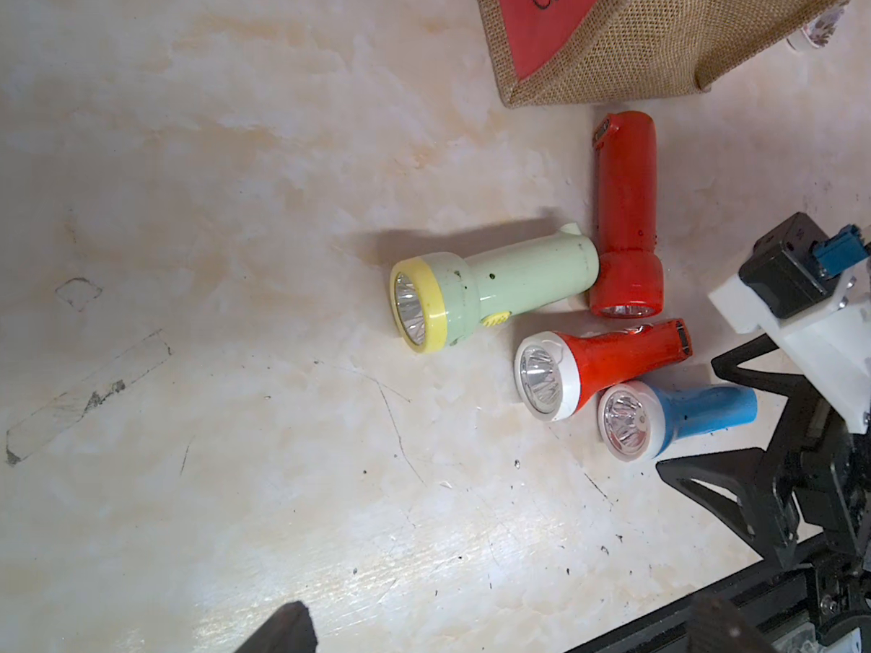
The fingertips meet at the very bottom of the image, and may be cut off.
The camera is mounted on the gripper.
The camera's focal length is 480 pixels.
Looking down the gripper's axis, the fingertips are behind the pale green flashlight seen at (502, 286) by 17.7 centimetres.
